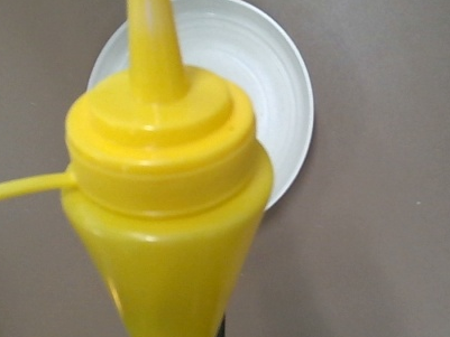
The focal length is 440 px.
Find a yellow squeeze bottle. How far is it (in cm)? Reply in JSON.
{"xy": [164, 205], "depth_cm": 7.7}
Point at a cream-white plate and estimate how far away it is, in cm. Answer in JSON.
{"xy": [229, 39], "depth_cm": 35.8}
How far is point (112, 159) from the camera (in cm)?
7.4
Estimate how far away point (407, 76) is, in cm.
33.7
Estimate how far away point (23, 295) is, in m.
0.436
